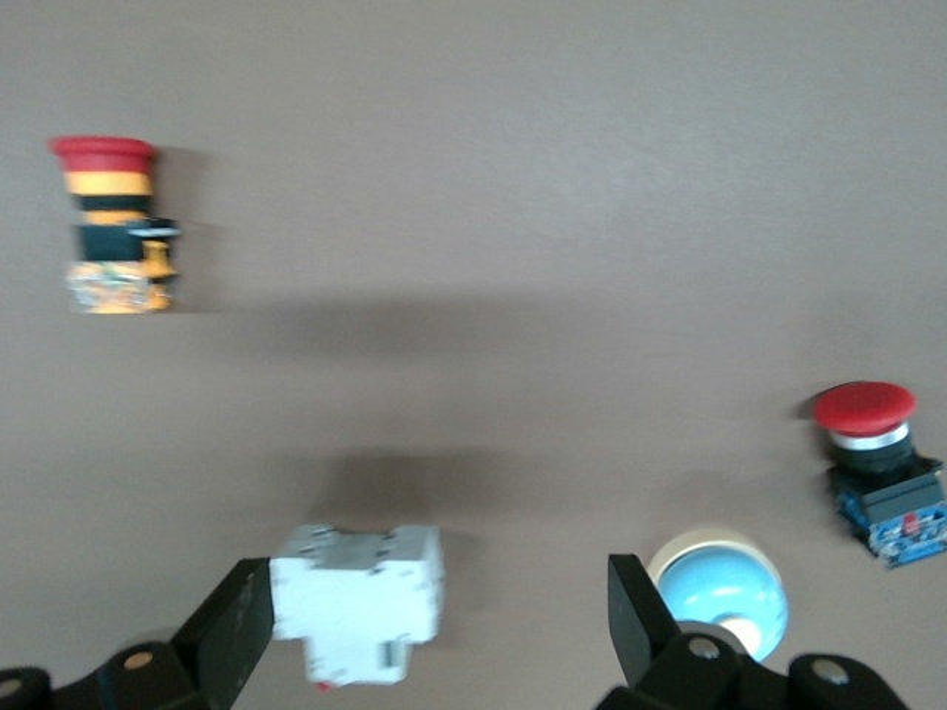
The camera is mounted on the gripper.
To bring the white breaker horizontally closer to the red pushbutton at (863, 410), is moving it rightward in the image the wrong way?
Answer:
no
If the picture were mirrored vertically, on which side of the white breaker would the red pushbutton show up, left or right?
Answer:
right
